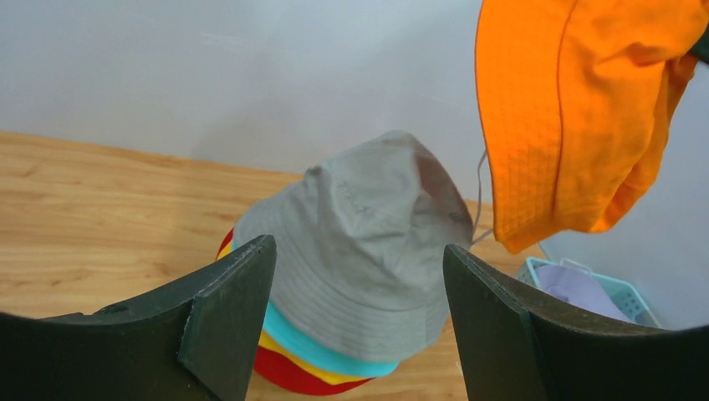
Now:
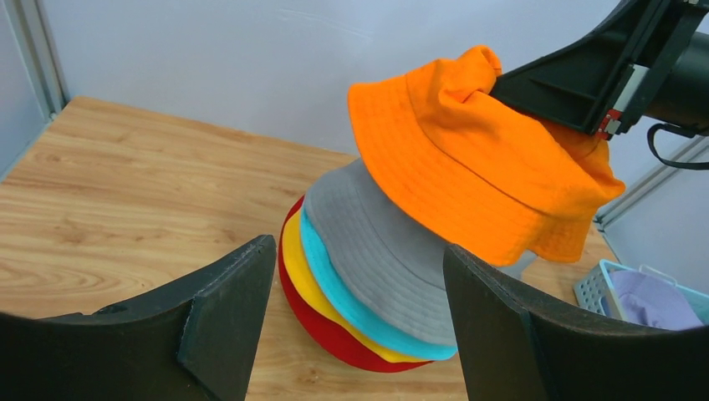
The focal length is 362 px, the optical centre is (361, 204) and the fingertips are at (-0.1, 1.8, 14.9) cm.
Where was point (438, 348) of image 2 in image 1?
[378, 365]
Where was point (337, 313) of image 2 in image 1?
[275, 343]
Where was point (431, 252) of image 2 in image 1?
[361, 273]
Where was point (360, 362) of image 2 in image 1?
[302, 388]
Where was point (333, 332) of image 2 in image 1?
[273, 361]
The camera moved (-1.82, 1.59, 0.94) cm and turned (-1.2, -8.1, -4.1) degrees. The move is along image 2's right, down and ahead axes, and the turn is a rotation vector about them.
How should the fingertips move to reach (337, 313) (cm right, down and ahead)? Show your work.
Same point in image 1: (275, 343)
Lens distortion: small
With the camera's turn undone = (275, 343) rotated by (1.2, 8.1, 4.1) degrees = (319, 327)
Parallax in x = 319 - 337 = -18 px
Pixels from centre = 319 - 361 = -42 px
Depth = (focal length * move right - pixels from centre * move ahead) / parallax = (362 * (-1.82) - (-42) * 0.94) / (-18) = (-658.84 - (-39.48)) / (-18) = -619.36 / (-18) = 34.4 cm
Right of the camera = (x - centre x) * depth / focal length = (337 - 361) * 34.4 / 362 = -2.3 cm
Down from the camera = (y - centre y) * depth / focal length = (313 - 204) * 34.4 / 362 = 10.4 cm
From the fingertips = (right, down, depth) - fingertips = (-2.3, 10.4, 34.4) - (-0.1, 1.8, 14.9) = (-2.2, 8.6, 19.5) cm
Between the fingers? no
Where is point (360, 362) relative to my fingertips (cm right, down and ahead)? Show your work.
Same point in image 1: (302, 388)
Lens distortion: small, but the shift is too small to rely on once the turn is undone
Estimated depth: about 36.4 cm
Right of the camera: about 0.0 cm
Down from the camera: about 16.1 cm
From the fingertips = (right, down, depth) - fingertips = (0.0, 16.1, 36.4) - (-0.1, 1.8, 14.9) = (0.1, 14.3, 21.5) cm
Between the fingers? no
